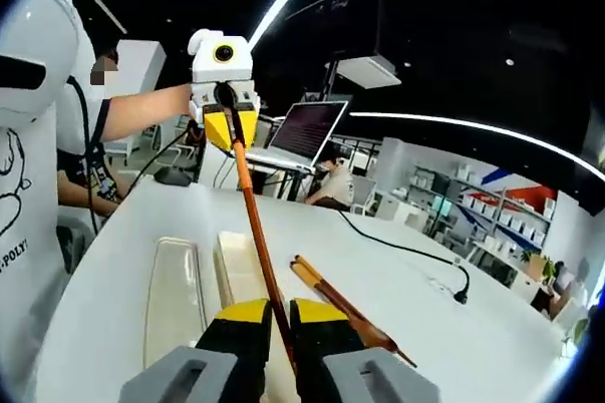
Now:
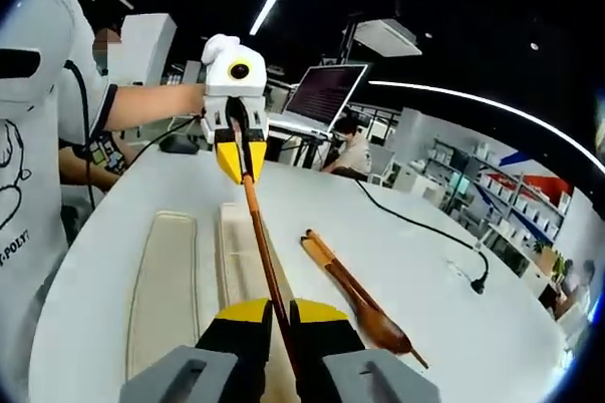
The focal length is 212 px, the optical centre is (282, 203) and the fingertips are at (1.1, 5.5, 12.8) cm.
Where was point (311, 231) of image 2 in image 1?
[299, 256]
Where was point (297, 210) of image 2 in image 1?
[284, 239]
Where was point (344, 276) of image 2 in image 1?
[332, 293]
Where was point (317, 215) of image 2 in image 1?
[304, 243]
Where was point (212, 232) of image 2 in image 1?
[211, 256]
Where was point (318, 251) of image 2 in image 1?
[307, 273]
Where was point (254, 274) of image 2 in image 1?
[252, 292]
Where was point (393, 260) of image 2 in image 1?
[377, 279]
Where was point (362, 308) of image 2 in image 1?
[350, 318]
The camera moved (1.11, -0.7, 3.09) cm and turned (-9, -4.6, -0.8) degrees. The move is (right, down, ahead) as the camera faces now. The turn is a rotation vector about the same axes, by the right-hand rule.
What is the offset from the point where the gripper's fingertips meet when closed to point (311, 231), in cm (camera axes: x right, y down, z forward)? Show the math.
In image 1: (299, 256)
Lens distortion: small
Without the rotation = (299, 256) rotated by (9, 4.6, 0.8) degrees = (315, 222)
Parallax in y = 222 - 231 = -9 px, too small to triangulate
Depth ≈ 28.2 cm
Right of the camera = (x - centre x) * depth / focal length = (311 - 282) * 28.2 / 212 = 3.9 cm
Down from the camera = (y - centre y) * depth / focal length = (231 - 203) * 28.2 / 212 = 3.7 cm
From the fingertips = (right, down, depth) - fingertips = (3.9, 3.7, 28.2) - (1.1, 5.5, 12.8) = (2.8, -1.8, 15.4) cm
Between the fingers? no
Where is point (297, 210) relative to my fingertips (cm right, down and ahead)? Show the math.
In image 1: (284, 239)
Lens distortion: small
Without the rotation = (284, 239) rotated by (9, 4.6, 0.8) degrees = (301, 206)
Parallax in x = 301 - 297 = 4 px, too small to triangulate
Depth ≈ 35.1 cm
Right of the camera ≈ 2.5 cm
Down from the camera ≈ 1.0 cm
From the fingertips = (right, down, depth) - fingertips = (2.5, 1.0, 35.1) - (1.1, 5.5, 12.8) = (1.4, -4.5, 22.3) cm
Between the fingers? no
